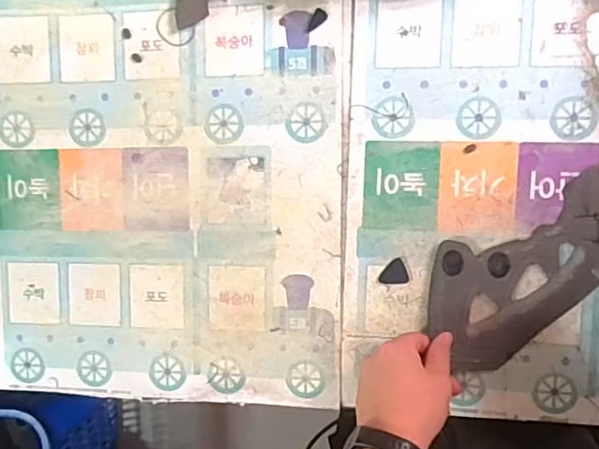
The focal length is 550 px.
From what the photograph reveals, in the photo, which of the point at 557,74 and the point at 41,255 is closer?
the point at 557,74

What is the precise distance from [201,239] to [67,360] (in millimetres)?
206

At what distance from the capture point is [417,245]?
54.5cm

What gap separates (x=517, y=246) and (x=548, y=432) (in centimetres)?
18.9

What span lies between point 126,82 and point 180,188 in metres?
0.125

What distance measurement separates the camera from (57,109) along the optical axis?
1.956 ft

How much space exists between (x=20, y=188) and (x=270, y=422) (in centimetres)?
94.5

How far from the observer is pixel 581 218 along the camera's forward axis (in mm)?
522

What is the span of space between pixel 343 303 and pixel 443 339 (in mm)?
103

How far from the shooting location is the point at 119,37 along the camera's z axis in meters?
0.587

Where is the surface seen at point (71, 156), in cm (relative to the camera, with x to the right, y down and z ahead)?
(-24.6, -7.2, 59.5)

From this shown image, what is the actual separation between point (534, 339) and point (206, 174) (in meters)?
0.363

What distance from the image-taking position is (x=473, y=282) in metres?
0.532

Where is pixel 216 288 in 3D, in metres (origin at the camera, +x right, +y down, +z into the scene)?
(-0.087, 0.068, 0.574)

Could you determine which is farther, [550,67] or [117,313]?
[117,313]

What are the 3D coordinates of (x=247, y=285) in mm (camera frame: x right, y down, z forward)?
(-54, 64, 569)

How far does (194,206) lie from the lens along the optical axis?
0.576m

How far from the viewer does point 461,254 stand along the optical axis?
0.530m

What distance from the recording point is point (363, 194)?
55.2cm

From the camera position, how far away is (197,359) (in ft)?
1.903

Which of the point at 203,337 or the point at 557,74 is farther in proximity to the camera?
the point at 203,337
